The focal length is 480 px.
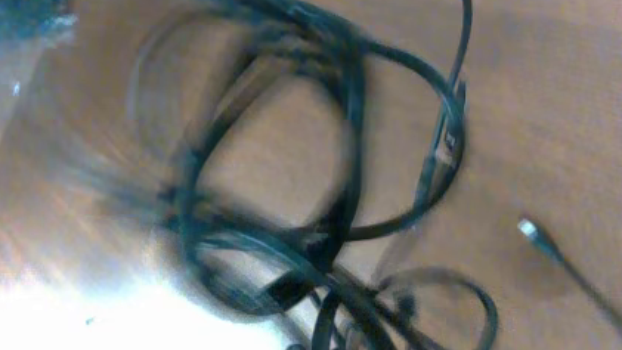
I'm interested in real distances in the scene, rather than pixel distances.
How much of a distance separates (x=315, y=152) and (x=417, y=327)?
0.179 meters

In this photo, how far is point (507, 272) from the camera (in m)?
0.319

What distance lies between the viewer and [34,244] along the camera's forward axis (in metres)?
0.695

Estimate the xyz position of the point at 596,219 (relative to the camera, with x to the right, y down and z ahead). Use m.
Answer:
(0.181, 0.028, 0.297)

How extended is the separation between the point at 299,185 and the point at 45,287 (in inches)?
16.94

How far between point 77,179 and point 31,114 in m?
0.225

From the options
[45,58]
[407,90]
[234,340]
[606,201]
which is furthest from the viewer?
[45,58]

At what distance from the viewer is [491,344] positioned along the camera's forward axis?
31.2cm

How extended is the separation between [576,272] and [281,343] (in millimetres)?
239

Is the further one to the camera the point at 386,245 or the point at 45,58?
the point at 45,58

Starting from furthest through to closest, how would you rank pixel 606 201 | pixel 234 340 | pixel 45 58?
pixel 45 58, pixel 234 340, pixel 606 201

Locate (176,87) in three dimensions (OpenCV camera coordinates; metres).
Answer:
(-0.163, -0.105, 0.592)

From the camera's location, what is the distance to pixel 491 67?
0.366 m

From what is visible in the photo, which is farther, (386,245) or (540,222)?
(386,245)

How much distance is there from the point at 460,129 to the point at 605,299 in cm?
15.3

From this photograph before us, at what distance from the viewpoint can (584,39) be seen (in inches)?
13.07

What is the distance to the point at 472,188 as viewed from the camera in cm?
34.9

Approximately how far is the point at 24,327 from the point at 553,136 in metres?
0.688

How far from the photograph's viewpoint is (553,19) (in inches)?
13.72

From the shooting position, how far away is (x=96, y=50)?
0.739 metres

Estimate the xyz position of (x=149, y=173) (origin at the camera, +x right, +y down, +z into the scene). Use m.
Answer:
(-0.192, -0.001, 0.579)

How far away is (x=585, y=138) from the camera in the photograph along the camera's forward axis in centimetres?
31.4

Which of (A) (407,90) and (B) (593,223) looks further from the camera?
(A) (407,90)
